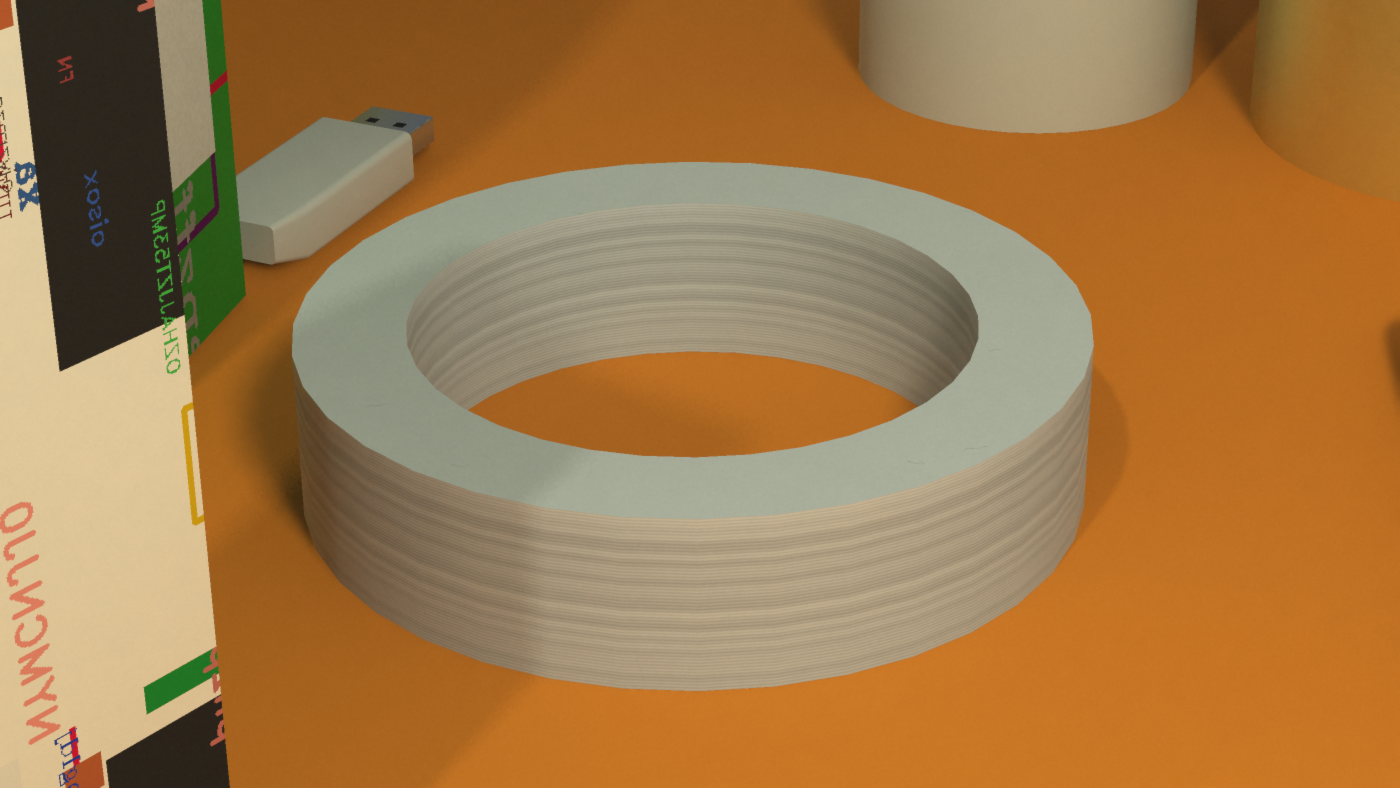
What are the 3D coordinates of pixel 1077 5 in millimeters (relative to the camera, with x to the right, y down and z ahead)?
(64, -66, 504)

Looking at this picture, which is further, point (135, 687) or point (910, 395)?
point (910, 395)

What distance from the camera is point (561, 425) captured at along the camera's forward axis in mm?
421

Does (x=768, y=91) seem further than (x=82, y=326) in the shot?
Yes

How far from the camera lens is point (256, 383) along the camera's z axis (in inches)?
17.07

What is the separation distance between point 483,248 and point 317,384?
46 millimetres

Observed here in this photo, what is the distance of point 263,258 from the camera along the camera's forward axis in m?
0.47

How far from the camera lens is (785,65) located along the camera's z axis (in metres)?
0.54

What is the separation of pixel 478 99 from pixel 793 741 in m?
0.21

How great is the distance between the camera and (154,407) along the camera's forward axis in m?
0.28

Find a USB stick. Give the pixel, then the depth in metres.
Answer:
(326,181), 0.475 metres

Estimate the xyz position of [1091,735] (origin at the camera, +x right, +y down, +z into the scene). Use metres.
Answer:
(0.046, 0.040, 0.352)

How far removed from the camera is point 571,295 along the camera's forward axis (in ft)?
1.42

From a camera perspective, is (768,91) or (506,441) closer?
(506,441)

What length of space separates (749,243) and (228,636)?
10.3 centimetres

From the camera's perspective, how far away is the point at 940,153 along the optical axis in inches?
19.96

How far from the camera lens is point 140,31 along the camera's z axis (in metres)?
0.26

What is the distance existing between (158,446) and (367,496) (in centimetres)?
9.2
